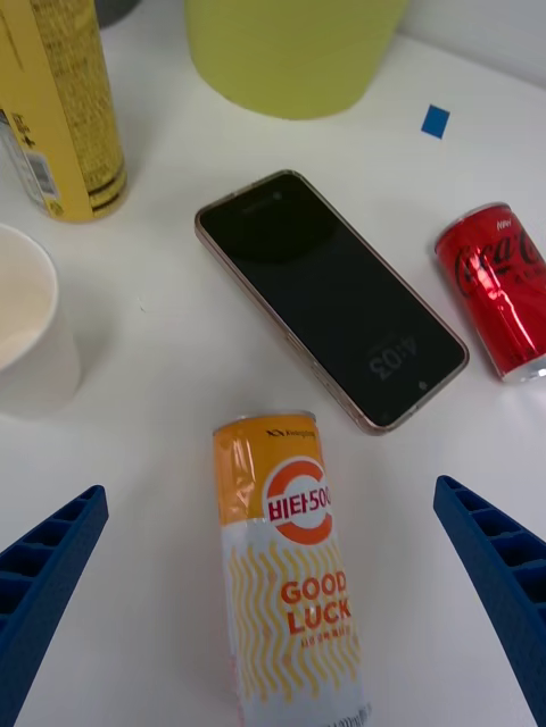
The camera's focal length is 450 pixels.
In camera depth, does carrying the orange-yellow can seen at (287, 558) to the light green bin seen at (289, 51) take it farther from the lens or closer to the lens?
a) closer
b) farther
b) farther
For the red can seen at (496, 289) to reach the yellow bottle, which vertical direction in the image does it need to move?
a) down
b) up
b) up
Toward the orange-yellow can seen at (287, 558), does the yellow bottle need to move up or down in the image?
a) down
b) up
a) down
Say whether the red can seen at (496, 289) appears up or down from the light green bin seen at (289, 51) in the image.
a) up
b) down
b) down
